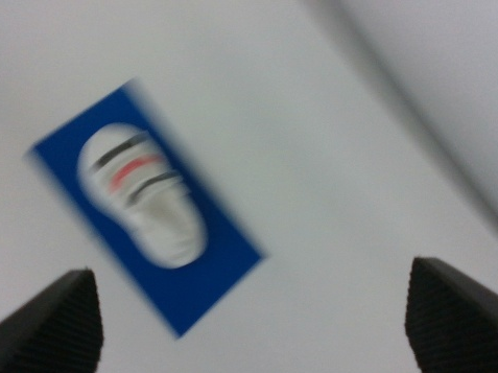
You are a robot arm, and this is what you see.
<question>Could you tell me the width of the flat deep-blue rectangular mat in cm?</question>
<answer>Roughly 9.2 cm.</answer>
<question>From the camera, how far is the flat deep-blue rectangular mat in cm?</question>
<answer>Estimated at 38.5 cm.</answer>
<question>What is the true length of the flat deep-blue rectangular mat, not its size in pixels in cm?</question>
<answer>close to 18.6 cm</answer>
